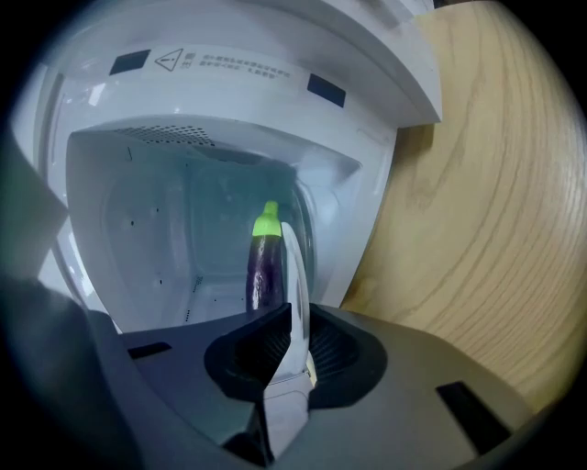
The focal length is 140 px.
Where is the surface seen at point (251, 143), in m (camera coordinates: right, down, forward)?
(-0.033, -0.067, 0.092)

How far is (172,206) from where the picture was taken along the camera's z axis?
7.75 inches

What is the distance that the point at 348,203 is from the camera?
0.311 feet

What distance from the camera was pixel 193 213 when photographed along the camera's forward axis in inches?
9.57

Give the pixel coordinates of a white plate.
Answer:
(296, 267)

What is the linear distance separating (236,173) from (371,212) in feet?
0.784

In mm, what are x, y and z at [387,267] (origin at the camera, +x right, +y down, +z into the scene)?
(81, 31, 107)

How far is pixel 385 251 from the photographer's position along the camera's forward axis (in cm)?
11.0

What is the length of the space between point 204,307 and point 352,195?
33.1 cm

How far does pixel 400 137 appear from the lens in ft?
0.297

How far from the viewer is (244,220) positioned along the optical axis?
11.62 inches

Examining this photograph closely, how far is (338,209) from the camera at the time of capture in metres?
0.104

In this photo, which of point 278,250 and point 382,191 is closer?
point 382,191

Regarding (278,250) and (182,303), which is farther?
(182,303)

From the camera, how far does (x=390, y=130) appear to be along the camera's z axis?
76mm

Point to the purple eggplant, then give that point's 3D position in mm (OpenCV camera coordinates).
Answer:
(265, 261), at (-28, 27, 127)

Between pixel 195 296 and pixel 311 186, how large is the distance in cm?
32.1

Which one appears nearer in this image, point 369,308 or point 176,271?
point 369,308

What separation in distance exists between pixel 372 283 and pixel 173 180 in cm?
32.1
